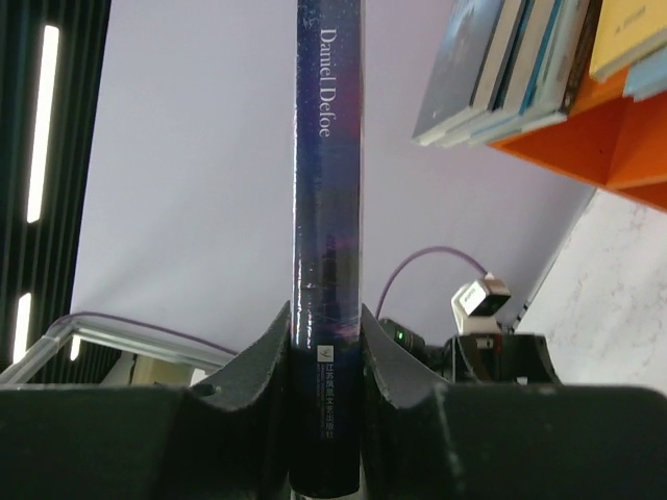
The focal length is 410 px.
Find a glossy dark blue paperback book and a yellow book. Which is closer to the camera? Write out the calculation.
Glossy dark blue paperback book: pixel (325, 356), depth ≈ 10.1 cm
Yellow book: pixel (633, 25), depth ≈ 25.3 cm
Depths: 10.1 < 25.3
Closer: glossy dark blue paperback book
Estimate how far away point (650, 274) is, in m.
0.603
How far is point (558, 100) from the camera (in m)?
0.328
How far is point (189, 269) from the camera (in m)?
0.869
